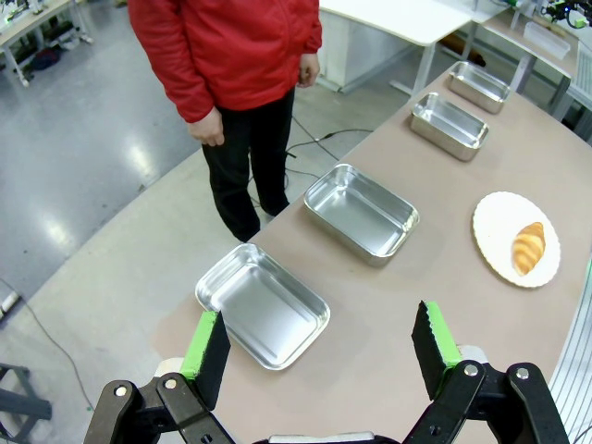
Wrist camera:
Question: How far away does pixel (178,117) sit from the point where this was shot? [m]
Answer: 2.113 metres.

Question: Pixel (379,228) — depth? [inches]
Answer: 23.6 inches.

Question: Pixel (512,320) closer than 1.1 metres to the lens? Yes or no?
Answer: Yes.

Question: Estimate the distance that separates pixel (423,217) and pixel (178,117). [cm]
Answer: 196.7 centimetres.

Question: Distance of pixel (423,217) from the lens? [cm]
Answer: 61.6 centimetres.

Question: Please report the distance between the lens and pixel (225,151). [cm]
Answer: 101.8 centimetres.

